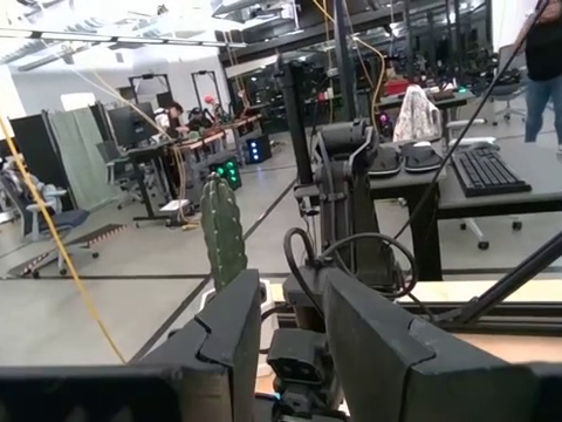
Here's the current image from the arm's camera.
Is the distance from the camera to point x=347, y=67 smaller than the distance from the camera to point x=77, y=36? Write 1 for yes and 0 for no.
=> 1
Taking point x=306, y=381 as the closer one, how much farther is point x=296, y=148?
=> 2.9 ft
quick q: point x=212, y=121 under 10 ft from the cam? Write 1 for yes and 0 for no.
=> 0
I need to know: is point x=345, y=216 over 0.9 ft from the camera? Write 1 for yes and 0 for no.
=> 1
Need depth of point x=130, y=118 from the camera.
=> 14.1 ft
What is the Euclidean distance between point x=296, y=148 and point x=306, y=381?
=> 3.2 ft
